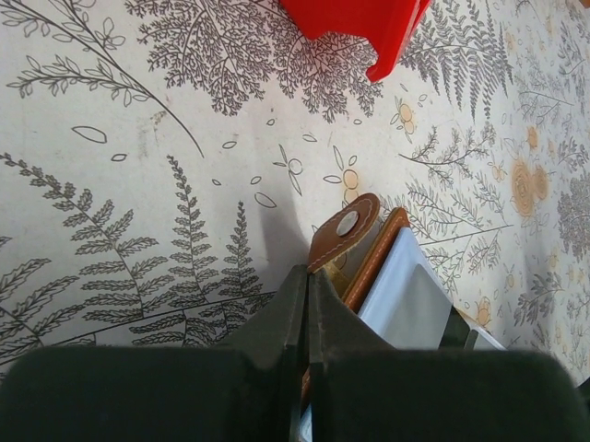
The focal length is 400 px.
1. Determine whether the point at (310,223) or the point at (431,71) is closer to the camera. Format: JSON
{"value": "point at (310,223)"}
2. Determine whether the point at (232,83) or the point at (4,215) is closer to the camera. Format: JSON
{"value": "point at (4,215)"}
3. Determine whether the point at (262,115) or the point at (153,335) is closer to the camera. Format: JSON
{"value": "point at (153,335)"}
4. Not the pixel distance, the real one: how far is the point at (262,115) from the point at (4,215), in mm? Format: JSON
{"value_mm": 86}
5. What's the camera depth reading for the point at (447,252), in mm? Format: JSON
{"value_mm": 221}
6. How far are the point at (153,335) and the point at (431,71) from each other, in mm? Format: JSON
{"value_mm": 206}
